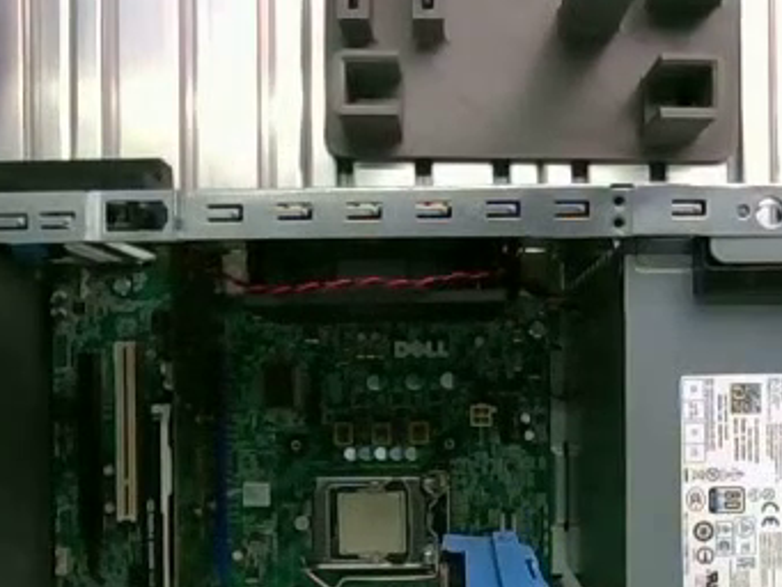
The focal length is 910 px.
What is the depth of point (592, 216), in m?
0.291
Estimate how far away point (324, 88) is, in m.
0.454
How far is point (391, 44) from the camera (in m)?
0.449
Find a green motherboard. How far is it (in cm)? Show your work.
Position in the image: (271, 459)
Edges: (56, 507), (553, 507)
Size in pixels = 553 - 56 = 497 px
Physical size ~ 24.3 cm
Distance = focal length * physical size / size in pixels = 910 * 24.3 / 497 = 44.5 cm
